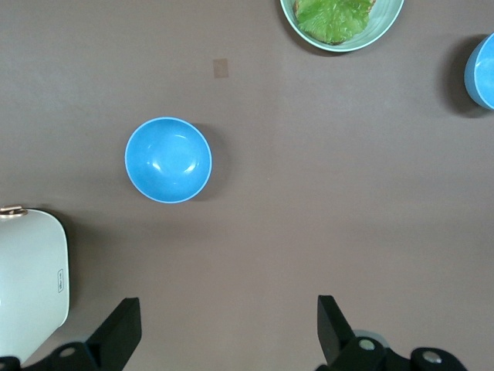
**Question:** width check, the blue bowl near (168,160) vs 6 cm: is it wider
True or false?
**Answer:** true

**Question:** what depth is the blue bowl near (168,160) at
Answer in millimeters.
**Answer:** about 510 mm

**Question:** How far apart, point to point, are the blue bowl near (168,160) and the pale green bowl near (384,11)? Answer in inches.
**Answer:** about 16.8 in

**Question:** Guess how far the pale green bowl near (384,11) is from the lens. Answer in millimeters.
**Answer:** about 475 mm

